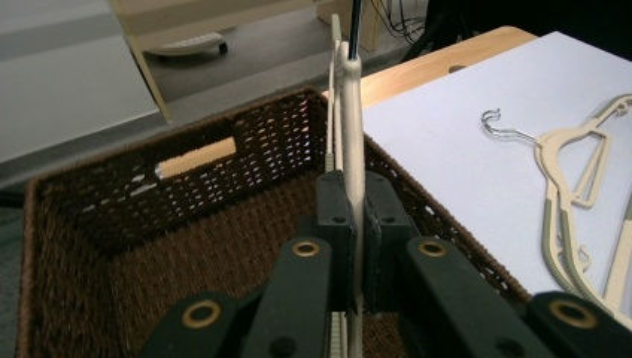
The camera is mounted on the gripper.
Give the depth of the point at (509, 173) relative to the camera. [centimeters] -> 41.1 cm
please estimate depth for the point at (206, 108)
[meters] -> 1.510 m
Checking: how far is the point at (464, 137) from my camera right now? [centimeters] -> 45.7 cm
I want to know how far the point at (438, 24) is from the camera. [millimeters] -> 1516 mm
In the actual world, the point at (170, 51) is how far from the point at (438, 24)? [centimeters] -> 136.0 cm
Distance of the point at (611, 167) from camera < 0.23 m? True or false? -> false
